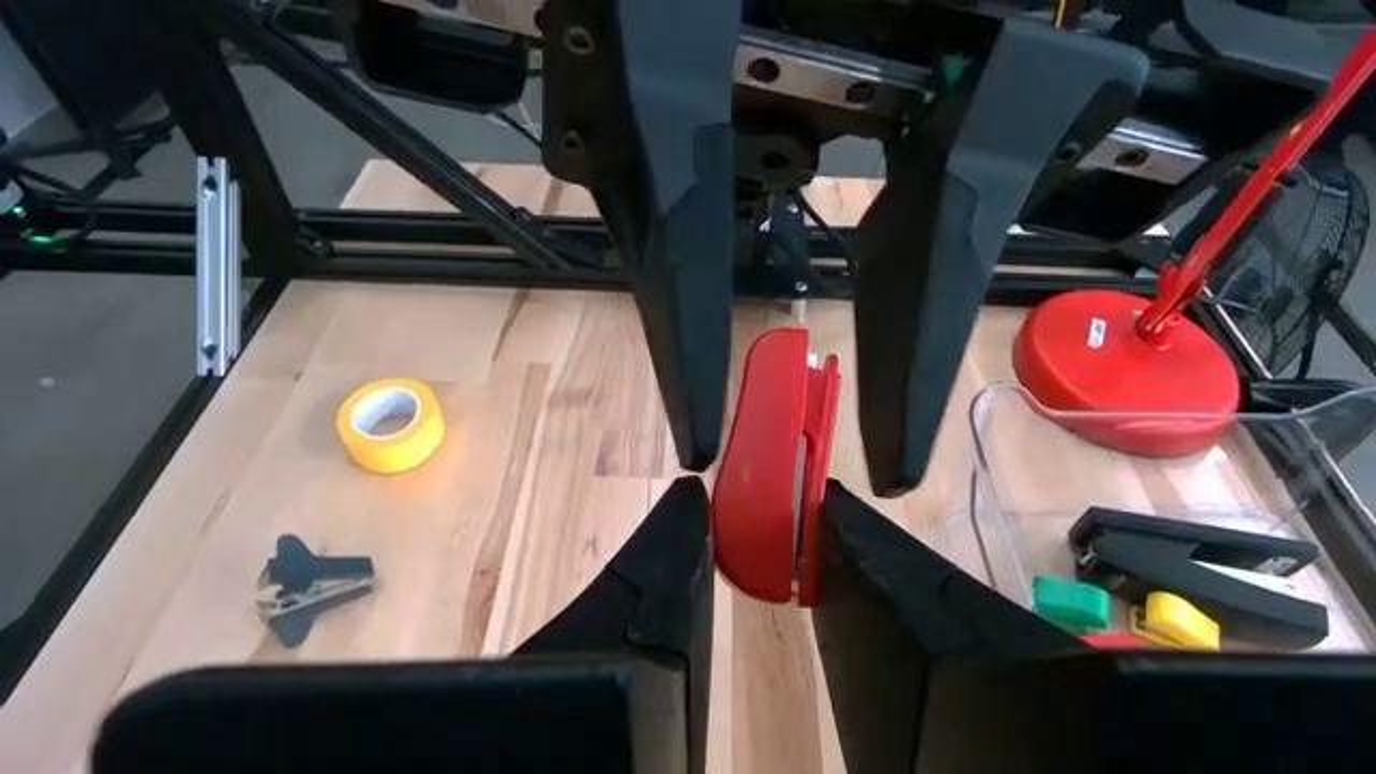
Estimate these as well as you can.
Prompt: In a depth map from this camera where larger values mean farther, would the black stapler at 1144,555 have a smaller value than the small red stapler at 770,476?
Response: No.

Prompt: Suppose the yellow tape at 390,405 got nudged directly toward the small red stapler at 770,476. Would it move to the right or left in the image?
Response: Right.

Prompt: Suppose the yellow tape stays put and the small red stapler at 770,476 is blown away from it. Would the small red stapler at 770,476 drift to the right in the photo?
Response: Yes.

Prompt: In top-left-origin pixel coordinates, is the y of the black stapler at 1144,555 minus the y of the yellow tape negative or positive?
Response: Positive.

Prompt: A helper must lay a rope straight from the camera to one object. Which requires the shortest rope, the yellow tape or the small red stapler at 770,476?
Response: The small red stapler.

